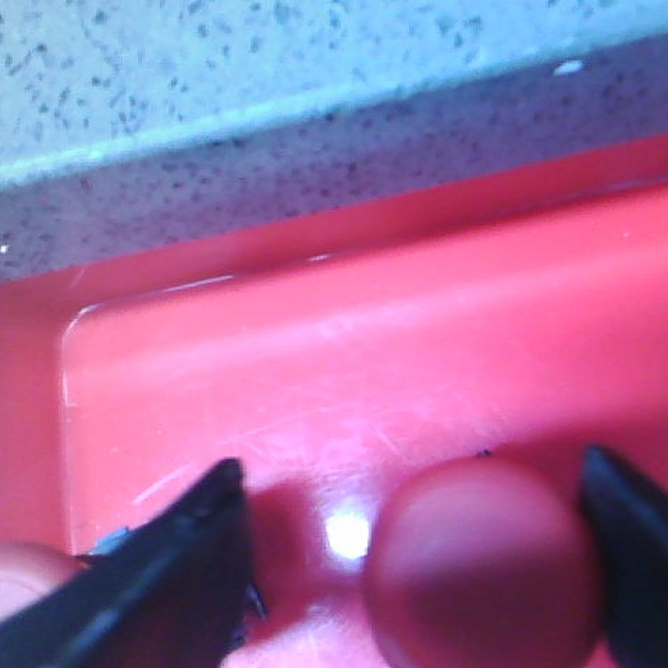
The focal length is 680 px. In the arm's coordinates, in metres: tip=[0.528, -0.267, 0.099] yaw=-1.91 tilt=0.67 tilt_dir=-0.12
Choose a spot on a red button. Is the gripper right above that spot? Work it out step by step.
Red button: at (483, 565)
Spot straight below the gripper: (422, 504)
Error right in the image ≈ 0.011 m
Error up in the image ≈ -0.009 m
Image right, in the arm's axes = (cos(yaw), sin(yaw)) = (cos(-1.91), sin(-1.91)) = (-0.333, -0.943)
Image up, in the arm's axes = (-sin(yaw), cos(yaw)) = (0.943, -0.333)
Move = error right * image right + error up * image up = 0.011 * (-0.333, -0.943) + (-0.009) * (0.943, -0.333) = (-0.012, -0.007) m
New position = tip + move = (0.528, -0.267) + (-0.012, -0.007) = (0.516, -0.274) m
Distance to move = sqrt((-0.012)^2 + (-0.007)^2) = 0.014 m
Lined up (within 0.02 m)? 0.014 < 0.02, so yes
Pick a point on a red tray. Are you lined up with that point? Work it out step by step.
Red tray: at (455, 334)
Spot straight below the gripper: (422, 504)
Error right in the image ≈ 0.000 m
Error up in the image ≈ 0.048 m
Image right, in the arm's axes = (cos(yaw), sin(yaw)) = (cos(-1.91), sin(-1.91)) = (-0.333, -0.943)
Image up, in the arm's axes = (-sin(yaw), cos(yaw)) = (0.943, -0.333)
Move = error right * image right + error up * image up = 0.000 * (-0.333, -0.943) + 0.048 * (0.943, -0.333) = (0.045, -0.016) m
New position = tip + move = (0.528, -0.267) + (0.045, -0.016) = (0.573, -0.283) m
Distance to move = sqrt(0.045^2 + (-0.016)^2) = 0.048 m
Lined up (within 0.02 m)? 0.048 >= 0.02, so no
